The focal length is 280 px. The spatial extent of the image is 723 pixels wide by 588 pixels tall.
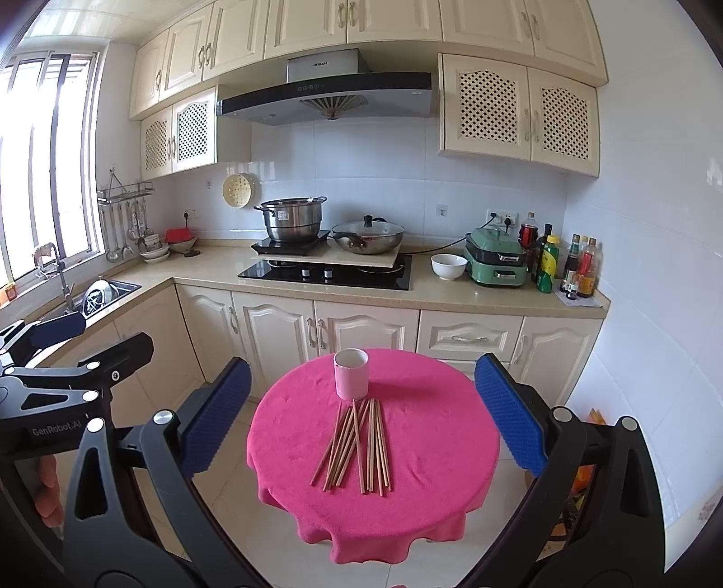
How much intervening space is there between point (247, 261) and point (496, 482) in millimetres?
1681

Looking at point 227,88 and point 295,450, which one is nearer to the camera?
point 295,450

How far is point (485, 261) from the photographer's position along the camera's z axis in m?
1.023

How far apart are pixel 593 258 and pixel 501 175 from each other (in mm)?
641

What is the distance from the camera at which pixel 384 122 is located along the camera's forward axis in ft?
4.203

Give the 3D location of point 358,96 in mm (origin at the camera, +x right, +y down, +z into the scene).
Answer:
(-21, -741, 958)

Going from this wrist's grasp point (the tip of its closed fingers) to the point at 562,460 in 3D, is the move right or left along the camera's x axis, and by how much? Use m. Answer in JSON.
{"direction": "right", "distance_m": 0.053}

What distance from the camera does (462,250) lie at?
1.410 m

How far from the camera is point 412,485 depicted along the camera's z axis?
0.414m

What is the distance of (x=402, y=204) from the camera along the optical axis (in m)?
1.425

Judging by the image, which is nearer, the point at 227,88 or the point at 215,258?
the point at 227,88

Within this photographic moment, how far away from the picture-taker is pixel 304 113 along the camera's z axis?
46.55 inches

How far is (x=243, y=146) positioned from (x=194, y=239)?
73.7 centimetres

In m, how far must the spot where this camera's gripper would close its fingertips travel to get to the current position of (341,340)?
1.011

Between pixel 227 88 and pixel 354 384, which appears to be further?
pixel 227 88

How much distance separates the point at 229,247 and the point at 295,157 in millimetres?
718

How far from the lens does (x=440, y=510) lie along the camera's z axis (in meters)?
0.352

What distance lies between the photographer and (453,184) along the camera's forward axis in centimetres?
133.1

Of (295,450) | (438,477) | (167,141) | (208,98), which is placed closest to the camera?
(438,477)

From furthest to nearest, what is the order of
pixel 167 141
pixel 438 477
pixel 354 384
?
pixel 167 141 > pixel 354 384 > pixel 438 477

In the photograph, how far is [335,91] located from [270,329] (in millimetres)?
1005

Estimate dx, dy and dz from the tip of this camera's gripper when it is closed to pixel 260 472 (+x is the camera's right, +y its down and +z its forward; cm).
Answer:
(-20.6, 35.0, 29.9)

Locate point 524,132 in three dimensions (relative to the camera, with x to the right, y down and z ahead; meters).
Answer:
(0.667, -0.601, 0.891)

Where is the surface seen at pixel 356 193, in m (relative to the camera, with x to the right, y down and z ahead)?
(-0.035, -0.456, 1.453)

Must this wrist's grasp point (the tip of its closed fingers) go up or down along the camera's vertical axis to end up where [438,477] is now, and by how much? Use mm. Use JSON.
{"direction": "down", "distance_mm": 349}

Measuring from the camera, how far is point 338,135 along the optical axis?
53.12 inches

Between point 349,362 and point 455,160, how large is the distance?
3.750 feet
